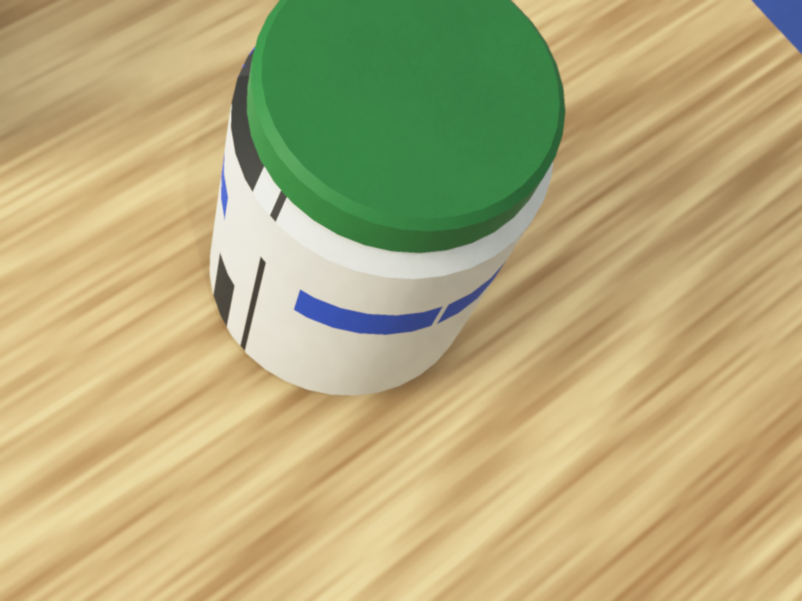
Tell which is farther away: the surface at (706, 423) or the jar near (378, 181).
The surface at (706, 423)

Along the viewing direction, how far away is the surface at (222, 242)? Roughly is fine.
32 cm

How far from the surface at (222, 242) is the jar near (378, 181)? Roughly is fine.
7 cm

How far into the scene is the surface at (442, 335), counting from the camera? Roughly is fine.
33 cm

Which of the surface at (235, 293) and the surface at (524, 0) is the camera farther from?
The surface at (524, 0)

depth from camera for the surface at (579, 289)
Roughly is fine.
39 cm

camera to the surface at (296, 178) distance pls
Roughly is fine.
26 cm

